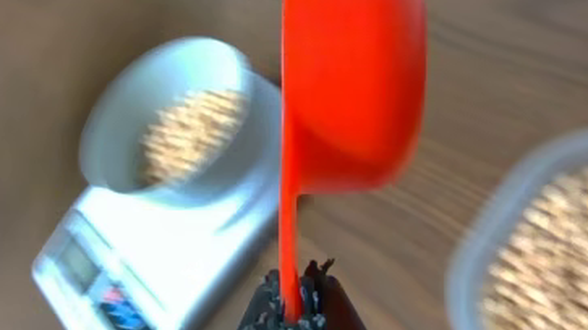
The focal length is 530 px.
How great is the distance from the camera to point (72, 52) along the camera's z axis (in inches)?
23.99

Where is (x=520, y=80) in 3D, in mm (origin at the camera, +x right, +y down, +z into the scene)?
(142, -54, 330)

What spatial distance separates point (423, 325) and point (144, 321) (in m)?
0.172

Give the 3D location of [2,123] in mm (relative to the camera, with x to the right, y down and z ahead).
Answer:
(-335, -48, 592)

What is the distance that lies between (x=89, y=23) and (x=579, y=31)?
20.93 inches

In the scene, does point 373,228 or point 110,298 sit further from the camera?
point 110,298

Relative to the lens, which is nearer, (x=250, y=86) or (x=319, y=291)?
(x=319, y=291)

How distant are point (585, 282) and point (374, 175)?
150 mm

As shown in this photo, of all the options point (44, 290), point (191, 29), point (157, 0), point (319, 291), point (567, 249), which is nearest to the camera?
point (319, 291)

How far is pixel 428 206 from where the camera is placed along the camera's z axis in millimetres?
313

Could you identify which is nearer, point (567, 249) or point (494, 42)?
point (567, 249)

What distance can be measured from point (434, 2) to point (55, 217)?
14.43 inches

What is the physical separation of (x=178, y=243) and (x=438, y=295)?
16.6 cm

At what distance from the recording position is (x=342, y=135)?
9.8 centimetres

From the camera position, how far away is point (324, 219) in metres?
0.340

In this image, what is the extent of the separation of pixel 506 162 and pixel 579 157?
8.9 cm

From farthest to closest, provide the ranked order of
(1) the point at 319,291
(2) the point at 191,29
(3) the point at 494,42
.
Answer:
(2) the point at 191,29
(3) the point at 494,42
(1) the point at 319,291

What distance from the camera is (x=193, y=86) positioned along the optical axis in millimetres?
378

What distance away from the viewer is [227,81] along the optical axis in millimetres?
353

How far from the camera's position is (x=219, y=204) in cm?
33.2

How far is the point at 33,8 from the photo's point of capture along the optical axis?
73.2 centimetres

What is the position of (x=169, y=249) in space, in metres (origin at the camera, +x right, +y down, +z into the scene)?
(-0.083, 0.056, 0.350)

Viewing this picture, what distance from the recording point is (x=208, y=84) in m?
0.371
